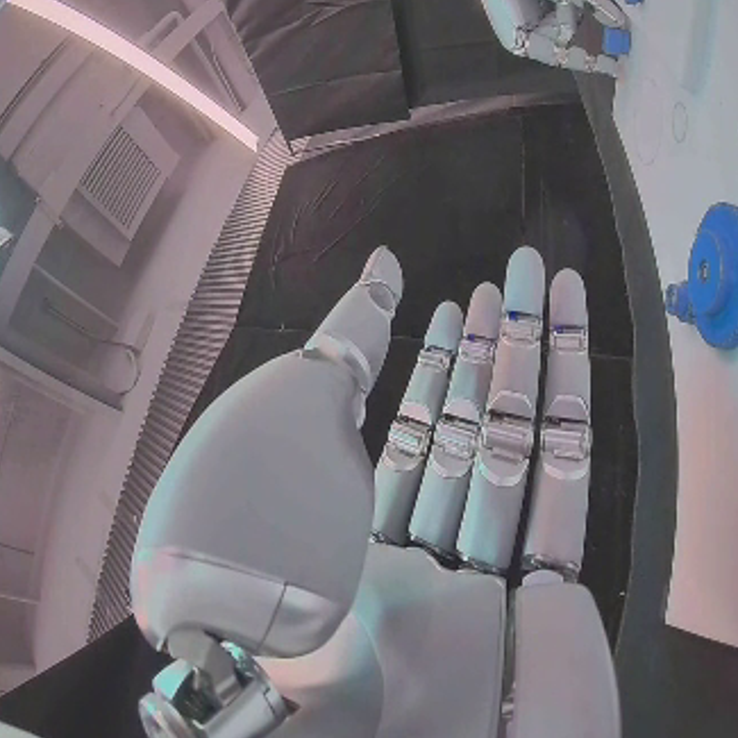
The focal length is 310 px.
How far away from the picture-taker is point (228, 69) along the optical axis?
1789 millimetres

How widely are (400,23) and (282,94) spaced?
0.580 meters

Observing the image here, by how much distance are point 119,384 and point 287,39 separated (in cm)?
182.6

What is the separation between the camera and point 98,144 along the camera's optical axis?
122.2 centimetres

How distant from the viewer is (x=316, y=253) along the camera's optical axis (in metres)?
1.109

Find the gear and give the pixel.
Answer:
(718, 271)

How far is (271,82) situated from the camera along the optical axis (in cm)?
110.2

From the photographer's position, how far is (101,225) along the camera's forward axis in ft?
4.679

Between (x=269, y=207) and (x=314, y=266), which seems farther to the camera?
(x=269, y=207)

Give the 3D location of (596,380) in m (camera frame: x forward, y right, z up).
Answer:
(0.573, 0.492, -0.021)

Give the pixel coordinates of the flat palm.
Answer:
(475, 500)

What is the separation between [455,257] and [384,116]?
0.682 metres

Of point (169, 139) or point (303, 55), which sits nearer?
point (303, 55)

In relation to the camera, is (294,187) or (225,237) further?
(225,237)

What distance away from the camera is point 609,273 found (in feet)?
1.979

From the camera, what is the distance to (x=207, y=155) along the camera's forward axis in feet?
6.295

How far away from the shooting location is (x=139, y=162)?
1.536 m

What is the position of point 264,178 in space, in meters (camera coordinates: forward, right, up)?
(1.597, -0.595, 0.891)

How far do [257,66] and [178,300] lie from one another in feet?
4.239
